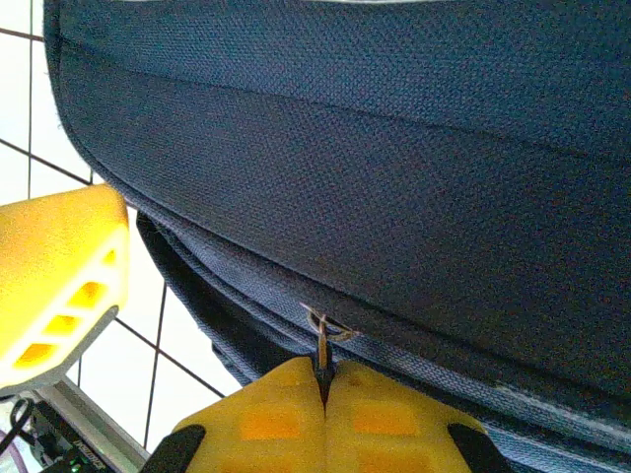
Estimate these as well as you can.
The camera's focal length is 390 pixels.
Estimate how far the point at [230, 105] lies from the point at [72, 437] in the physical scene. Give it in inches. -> about 16.6 inches
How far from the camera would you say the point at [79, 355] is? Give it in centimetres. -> about 12.7 centimetres
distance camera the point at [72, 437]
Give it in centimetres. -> about 38.1 centimetres
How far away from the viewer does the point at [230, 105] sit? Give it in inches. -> about 4.0 inches
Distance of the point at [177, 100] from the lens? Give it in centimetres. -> about 11.1 centimetres
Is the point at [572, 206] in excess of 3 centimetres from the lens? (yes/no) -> yes
